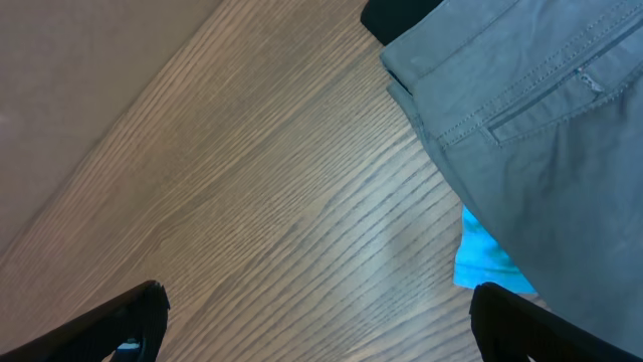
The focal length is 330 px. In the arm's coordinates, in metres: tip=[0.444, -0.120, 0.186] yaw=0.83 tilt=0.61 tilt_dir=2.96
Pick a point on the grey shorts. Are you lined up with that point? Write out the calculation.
Grey shorts: at (543, 132)
Going straight down, the gripper lands at: (401, 238)
Offset right in the picture ≈ 0.100 m
Offset up in the picture ≈ 0.077 m
Picture right, in the arm's axes = (cos(yaw), sin(yaw)) = (cos(0.83), sin(0.83)) = (0.675, 0.738)
Picture up, in the arm's axes = (-sin(yaw), cos(yaw)) = (-0.738, 0.675)
Move = offset right × picture right + offset up × picture up = 0.100 × (0.675, 0.738) + 0.077 × (-0.738, 0.675) = (0.011, 0.126) m
New position = tip + move = (0.444, -0.120) + (0.011, 0.126) = (0.455, 0.006) m
Length of the move = √(0.011² + 0.126²) = 0.126 m
Lined up (within 0.02 m)? 0.126 ≥ 0.02, so no
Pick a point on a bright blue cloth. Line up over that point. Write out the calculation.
Bright blue cloth: at (482, 262)
Going straight down, the gripper lands at: (401, 238)
Offset right in the picture ≈ 0.062 m
Offset up in the picture ≈ -0.016 m
Picture right, in the arm's axes = (cos(yaw), sin(yaw)) = (cos(0.83), sin(0.83)) = (0.675, 0.738)
Picture up, in the arm's axes = (-sin(yaw), cos(yaw)) = (-0.738, 0.675)
Move = offset right × picture right + offset up × picture up = 0.062 × (0.675, 0.738) + (-0.016) × (-0.738, 0.675) = (0.054, 0.035) m
New position = tip + move = (0.444, -0.120) + (0.054, 0.035) = (0.498, -0.085) m
Length of the move = √(0.054² + 0.035²) = 0.064 m
Already lined up (within 0.02 m)? 0.064 ≥ 0.02, so no
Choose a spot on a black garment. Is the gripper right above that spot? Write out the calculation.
Black garment: at (397, 15)
Going straight down, the gripper lands at: (401, 238)
Offset right in the picture ≈ 0.003 m
Offset up in the picture ≈ 0.191 m
Picture right, in the arm's axes = (cos(yaw), sin(yaw)) = (cos(0.83), sin(0.83)) = (0.675, 0.738)
Picture up, in the arm's axes = (-sin(yaw), cos(yaw)) = (-0.738, 0.675)
Move = offset right × picture right + offset up × picture up = 0.003 × (0.675, 0.738) + 0.191 × (-0.738, 0.675) = (-0.139, 0.131) m
New position = tip + move = (0.444, -0.120) + (-0.139, 0.131) = (0.305, 0.011) m
Length of the move = √((-0.139)² + 0.131²) = 0.191 m
Lined up (within 0.02 m)? 0.191 ≥ 0.02, so no
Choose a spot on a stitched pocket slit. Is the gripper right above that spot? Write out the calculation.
Stitched pocket slit: at (532, 112)
Going straight down, the gripper lands at: (401, 238)
Offset right in the picture ≈ 0.095 m
Offset up in the picture ≈ 0.092 m
Picture right, in the arm's axes = (cos(yaw), sin(yaw)) = (cos(0.83), sin(0.83)) = (0.675, 0.738)
Picture up, in the arm's axes = (-sin(yaw), cos(yaw)) = (-0.738, 0.675)
Move = offset right × picture right + offset up × picture up = 0.095 × (0.675, 0.738) + 0.092 × (-0.738, 0.675) = (-0.004, 0.132) m
New position = tip + move = (0.444, -0.120) + (-0.004, 0.132) = (0.440, 0.012) m
Length of the move = √((-0.004)² + 0.132²) = 0.132 m
Lined up (within 0.02 m)? 0.132 ≥ 0.02, so no
